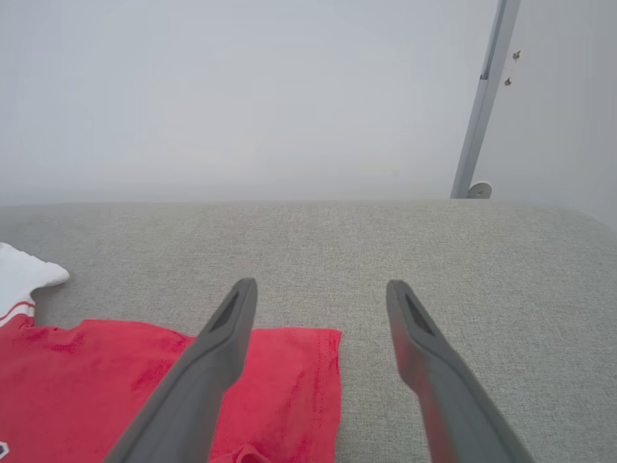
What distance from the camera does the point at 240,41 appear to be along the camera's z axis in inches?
17.77

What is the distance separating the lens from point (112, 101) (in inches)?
20.03

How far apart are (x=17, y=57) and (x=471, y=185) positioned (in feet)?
2.545

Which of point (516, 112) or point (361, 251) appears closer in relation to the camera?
point (361, 251)

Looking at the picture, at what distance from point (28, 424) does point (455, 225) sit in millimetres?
405

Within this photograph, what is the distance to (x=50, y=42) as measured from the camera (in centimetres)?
45.9

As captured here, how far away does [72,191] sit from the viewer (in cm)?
61.6

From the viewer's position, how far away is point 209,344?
0.078 meters

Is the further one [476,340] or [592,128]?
[592,128]

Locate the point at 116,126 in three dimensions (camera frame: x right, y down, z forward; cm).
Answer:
(-31.0, -17.1, 53.3)

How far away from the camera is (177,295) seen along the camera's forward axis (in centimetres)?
29.9

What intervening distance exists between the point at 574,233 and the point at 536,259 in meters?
0.080

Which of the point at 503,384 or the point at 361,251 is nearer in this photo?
the point at 503,384

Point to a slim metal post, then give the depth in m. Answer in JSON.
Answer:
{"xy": [487, 98], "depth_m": 0.512}

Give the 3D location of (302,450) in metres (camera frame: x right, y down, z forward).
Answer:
(-0.003, 0.131, 0.194)

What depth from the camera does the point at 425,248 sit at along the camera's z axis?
0.334 m

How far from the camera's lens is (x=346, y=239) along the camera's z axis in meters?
0.348

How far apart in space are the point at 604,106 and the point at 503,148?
167 millimetres
